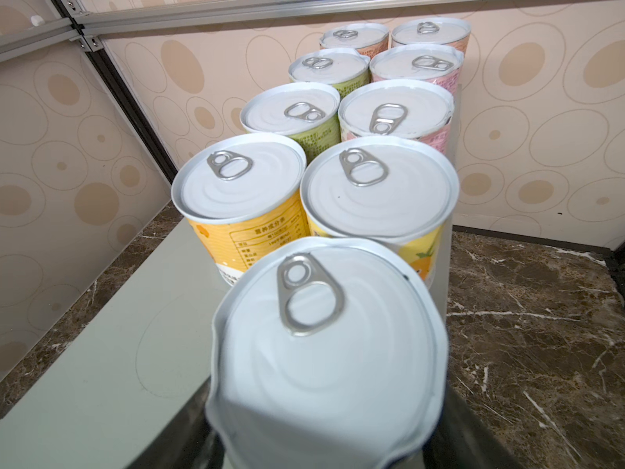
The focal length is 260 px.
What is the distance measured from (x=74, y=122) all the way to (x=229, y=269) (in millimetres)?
760

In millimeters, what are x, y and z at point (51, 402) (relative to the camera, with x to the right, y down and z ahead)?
(-139, 84, 148)

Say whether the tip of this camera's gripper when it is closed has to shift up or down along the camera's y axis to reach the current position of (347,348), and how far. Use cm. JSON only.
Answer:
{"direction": "up", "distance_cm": 1.8}

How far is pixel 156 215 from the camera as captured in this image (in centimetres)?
81.3

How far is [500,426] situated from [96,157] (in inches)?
39.40

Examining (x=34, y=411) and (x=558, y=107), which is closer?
(x=34, y=411)

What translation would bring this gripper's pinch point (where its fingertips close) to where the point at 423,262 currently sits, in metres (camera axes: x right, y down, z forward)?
(0.047, -0.038, 0.022)

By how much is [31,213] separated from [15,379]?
0.318m

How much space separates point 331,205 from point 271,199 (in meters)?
0.032

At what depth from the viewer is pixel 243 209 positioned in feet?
0.436

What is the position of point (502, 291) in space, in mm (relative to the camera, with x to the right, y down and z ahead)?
(375, 105, 499)

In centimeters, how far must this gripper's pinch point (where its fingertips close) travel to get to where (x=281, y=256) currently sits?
4.5

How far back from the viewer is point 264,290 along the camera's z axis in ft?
0.312

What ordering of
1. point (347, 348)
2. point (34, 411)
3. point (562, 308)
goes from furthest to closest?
point (562, 308) → point (34, 411) → point (347, 348)

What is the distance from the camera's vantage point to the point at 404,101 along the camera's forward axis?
0.175m

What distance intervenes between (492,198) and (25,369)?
1.036m

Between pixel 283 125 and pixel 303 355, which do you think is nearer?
pixel 303 355

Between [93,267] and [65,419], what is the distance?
0.750 m

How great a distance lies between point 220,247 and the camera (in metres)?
0.143

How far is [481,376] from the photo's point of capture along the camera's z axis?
41.8 cm

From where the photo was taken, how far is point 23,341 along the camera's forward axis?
0.623m

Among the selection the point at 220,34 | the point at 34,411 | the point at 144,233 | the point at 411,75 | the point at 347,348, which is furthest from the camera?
the point at 144,233

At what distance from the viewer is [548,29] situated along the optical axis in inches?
13.98

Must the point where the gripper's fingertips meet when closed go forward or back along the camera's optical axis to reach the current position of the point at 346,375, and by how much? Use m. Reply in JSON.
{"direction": "back", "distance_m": 0.022}

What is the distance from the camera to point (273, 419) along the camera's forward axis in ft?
0.231

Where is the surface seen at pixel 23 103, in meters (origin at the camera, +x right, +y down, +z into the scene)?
(-0.592, -0.252, 0.567)

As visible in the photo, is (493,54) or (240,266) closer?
(240,266)
